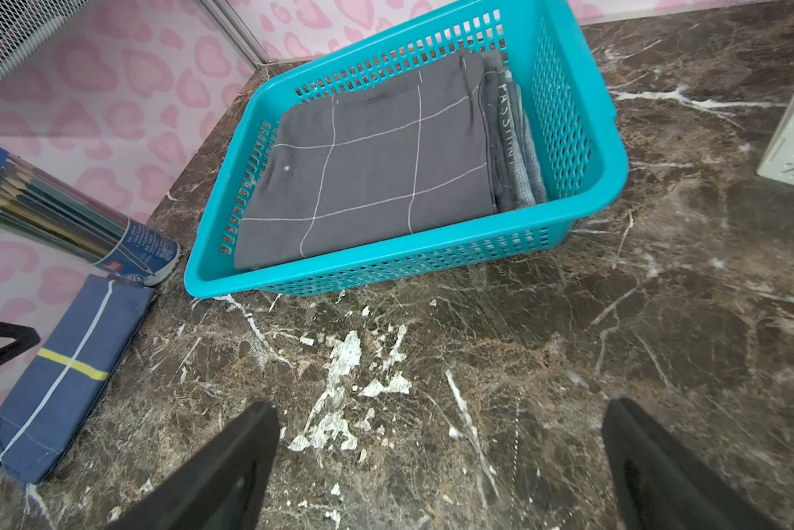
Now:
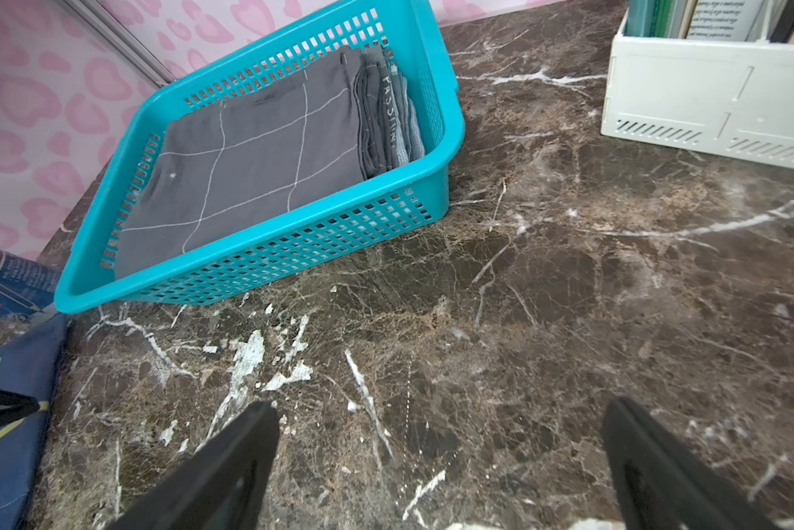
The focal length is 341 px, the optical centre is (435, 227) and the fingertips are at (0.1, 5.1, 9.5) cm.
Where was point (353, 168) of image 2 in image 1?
[483, 190]
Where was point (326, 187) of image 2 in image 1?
[451, 206]
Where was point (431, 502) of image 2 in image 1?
out of view
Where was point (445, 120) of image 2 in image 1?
[604, 154]
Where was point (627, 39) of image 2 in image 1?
out of view
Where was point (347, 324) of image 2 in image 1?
[448, 343]
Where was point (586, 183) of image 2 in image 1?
[736, 230]
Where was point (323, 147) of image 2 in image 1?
[443, 159]
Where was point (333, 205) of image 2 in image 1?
[467, 234]
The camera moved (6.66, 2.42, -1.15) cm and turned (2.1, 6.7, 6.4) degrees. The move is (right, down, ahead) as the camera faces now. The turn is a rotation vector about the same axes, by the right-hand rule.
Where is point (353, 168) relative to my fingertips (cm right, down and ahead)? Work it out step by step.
In image 1: (483, 190)
Lens distortion: small
Without the rotation = (483, 190) rotated by (-2.1, -6.7, -6.4) degrees = (439, 200)
Parallax in x = 439 - 353 = 86 px
Pixels from centre = 439 - 435 = 4 px
Depth = (focal length * move right - pixels from centre * move ahead) / parallax = (341 * 6.66 - 4 * (-1.15)) / 86 = (2271.06 - (-4.6)) / 86 = 2275.66 / 86 = 26.5 cm
Right of the camera ≈ -6.3 cm
Down from the camera ≈ -4.2 cm
From the fingertips = (right, down, depth) - fingertips = (-6.3, -4.2, 26.5) - (0.1, 5.1, 9.5) = (-6.4, -9.3, 17.0) cm
Between the fingers? no
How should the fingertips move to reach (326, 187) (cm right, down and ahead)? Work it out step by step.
In image 1: (451, 206)
Lens distortion: small
Without the rotation = (451, 206) rotated by (-2.1, -6.7, -6.4) degrees = (409, 219)
Parallax in x = 409 - 326 = 83 px
Pixels from centre = 409 - 435 = -26 px
Depth = (focal length * move right - pixels from centre * move ahead) / parallax = (341 * 6.66 - (-26) * (-1.15)) / 83 = (2271.06 - 29.9) / 83 = 2241.16 / 83 = 27.0 cm
Right of the camera ≈ -8.6 cm
Down from the camera ≈ -2.9 cm
From the fingertips = (right, down, depth) - fingertips = (-8.6, -2.9, 27.0) - (0.1, 5.1, 9.5) = (-8.7, -8.0, 17.5) cm
Between the fingers? no
